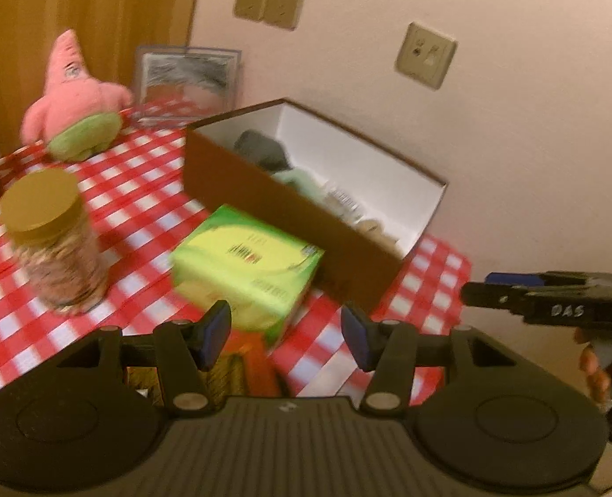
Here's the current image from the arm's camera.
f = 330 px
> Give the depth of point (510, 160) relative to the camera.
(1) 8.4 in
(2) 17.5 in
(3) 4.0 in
(2) 17.5 in
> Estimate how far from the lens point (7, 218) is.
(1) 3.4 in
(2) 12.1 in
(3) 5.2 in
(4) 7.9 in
(4) 7.9 in
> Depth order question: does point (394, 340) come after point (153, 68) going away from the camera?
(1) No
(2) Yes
(1) No
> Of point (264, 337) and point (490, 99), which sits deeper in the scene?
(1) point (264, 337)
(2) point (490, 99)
(2) point (490, 99)
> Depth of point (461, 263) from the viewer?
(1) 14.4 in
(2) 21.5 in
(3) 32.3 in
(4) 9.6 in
(2) 21.5 in
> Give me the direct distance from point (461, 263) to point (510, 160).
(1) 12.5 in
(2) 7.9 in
(2) 7.9 in
